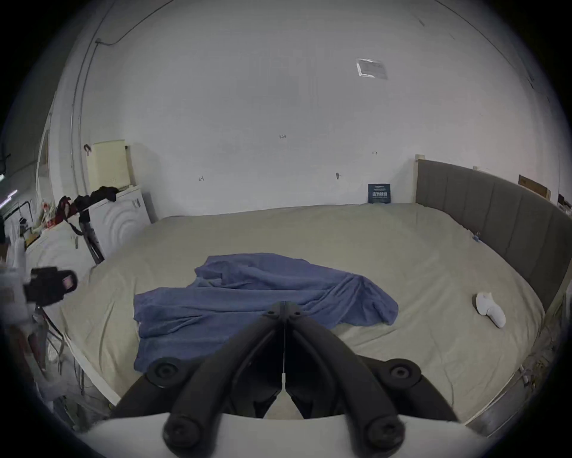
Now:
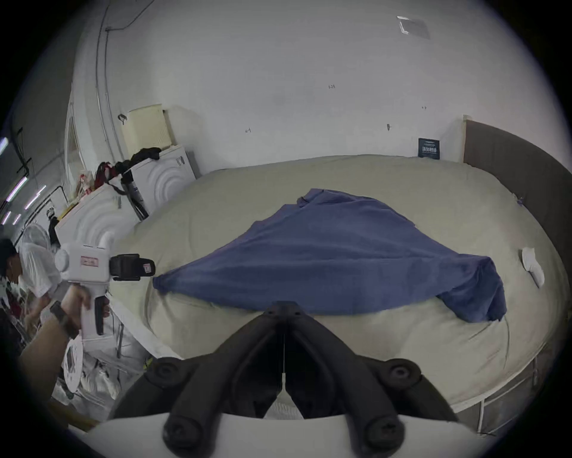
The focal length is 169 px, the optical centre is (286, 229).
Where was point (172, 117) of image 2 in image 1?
[134, 154]
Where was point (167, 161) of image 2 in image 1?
[124, 203]
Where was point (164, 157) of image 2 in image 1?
[120, 199]
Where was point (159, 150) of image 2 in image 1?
[116, 191]
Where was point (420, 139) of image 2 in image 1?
[370, 185]
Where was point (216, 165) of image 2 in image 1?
[171, 211]
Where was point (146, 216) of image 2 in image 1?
[101, 259]
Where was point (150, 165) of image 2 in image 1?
[106, 206]
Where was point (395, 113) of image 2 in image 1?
[344, 161]
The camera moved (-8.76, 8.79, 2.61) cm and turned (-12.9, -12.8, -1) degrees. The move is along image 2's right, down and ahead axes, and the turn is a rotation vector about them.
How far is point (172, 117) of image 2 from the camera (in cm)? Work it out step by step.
Match in image 1: (134, 154)
Lens distortion: too large to triangulate
Estimated depth ≈ 111.8 cm
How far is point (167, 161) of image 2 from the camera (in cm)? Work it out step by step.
Match in image 1: (124, 203)
Lens distortion: too large to triangulate
Estimated depth ≈ 103.3 cm
